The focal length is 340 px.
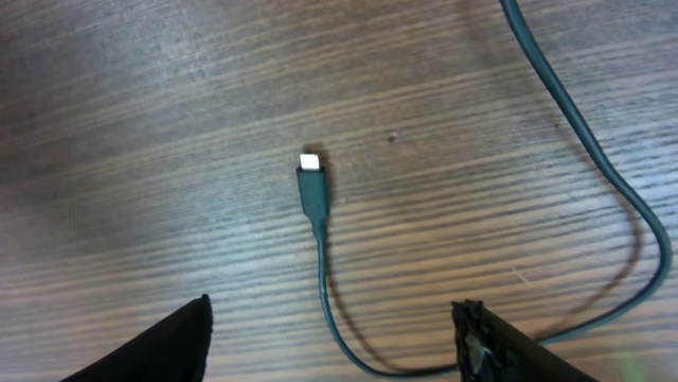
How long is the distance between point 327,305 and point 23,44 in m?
0.168

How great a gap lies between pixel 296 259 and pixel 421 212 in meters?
0.066

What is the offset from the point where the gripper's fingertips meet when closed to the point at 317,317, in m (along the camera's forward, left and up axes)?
(0.099, 0.010, -0.037)

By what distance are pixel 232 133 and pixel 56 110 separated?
0.073 m

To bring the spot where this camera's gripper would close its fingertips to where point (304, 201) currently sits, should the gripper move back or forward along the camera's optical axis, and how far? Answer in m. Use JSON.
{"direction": "forward", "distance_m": 0.055}

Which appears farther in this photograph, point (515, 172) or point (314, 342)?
point (314, 342)

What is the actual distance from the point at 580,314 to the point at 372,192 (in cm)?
13.6

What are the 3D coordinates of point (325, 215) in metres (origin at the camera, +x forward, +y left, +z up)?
(0.154, 0.004, -0.012)

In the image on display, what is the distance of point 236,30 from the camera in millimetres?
120

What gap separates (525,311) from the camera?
183mm

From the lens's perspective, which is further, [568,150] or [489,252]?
[489,252]

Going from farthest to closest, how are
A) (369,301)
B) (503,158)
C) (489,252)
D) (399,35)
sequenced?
(369,301) → (489,252) → (503,158) → (399,35)

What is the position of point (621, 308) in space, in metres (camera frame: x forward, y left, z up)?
(0.177, -0.149, -0.061)

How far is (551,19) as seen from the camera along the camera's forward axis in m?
0.113

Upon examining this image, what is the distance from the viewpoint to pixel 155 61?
4.99 inches

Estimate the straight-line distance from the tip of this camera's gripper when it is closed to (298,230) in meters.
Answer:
0.072

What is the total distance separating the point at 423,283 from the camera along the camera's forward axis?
0.578 feet

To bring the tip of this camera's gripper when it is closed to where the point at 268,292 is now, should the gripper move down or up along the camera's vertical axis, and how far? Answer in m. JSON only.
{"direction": "down", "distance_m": 0.020}

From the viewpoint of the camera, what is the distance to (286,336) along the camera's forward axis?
204mm

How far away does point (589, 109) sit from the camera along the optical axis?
127 mm

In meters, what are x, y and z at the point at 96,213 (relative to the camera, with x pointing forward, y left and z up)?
(0.165, 0.115, -0.012)

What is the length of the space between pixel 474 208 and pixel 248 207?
0.333ft

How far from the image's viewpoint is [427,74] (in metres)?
0.124

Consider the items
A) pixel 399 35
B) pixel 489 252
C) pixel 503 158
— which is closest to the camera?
pixel 399 35

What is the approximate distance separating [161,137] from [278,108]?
0.052m

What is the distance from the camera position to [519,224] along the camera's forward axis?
0.155 metres

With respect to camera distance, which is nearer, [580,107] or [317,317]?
[580,107]
